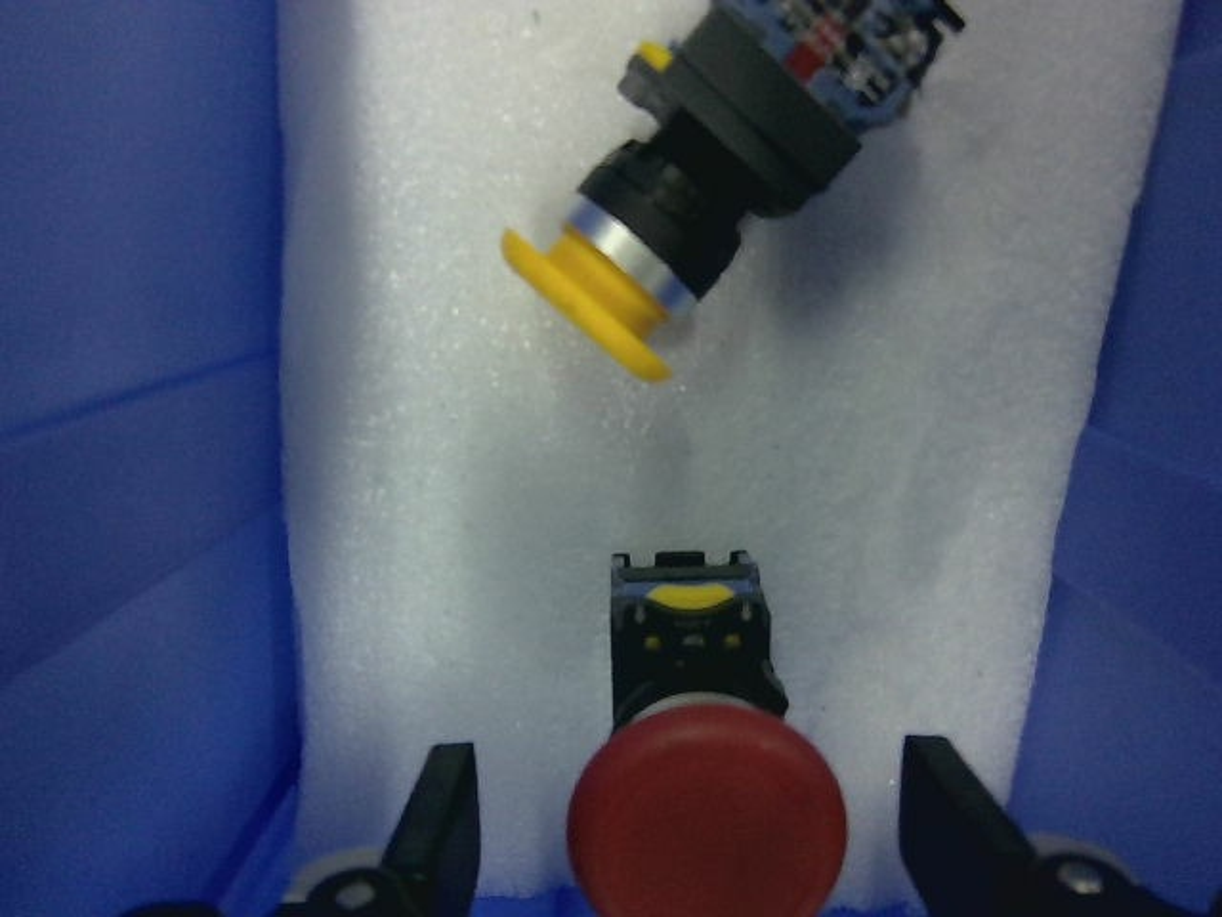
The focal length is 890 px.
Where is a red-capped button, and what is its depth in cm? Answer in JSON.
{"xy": [707, 812], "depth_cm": 11.6}
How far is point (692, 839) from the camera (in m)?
0.117
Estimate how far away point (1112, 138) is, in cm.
17.2
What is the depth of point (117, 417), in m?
0.131
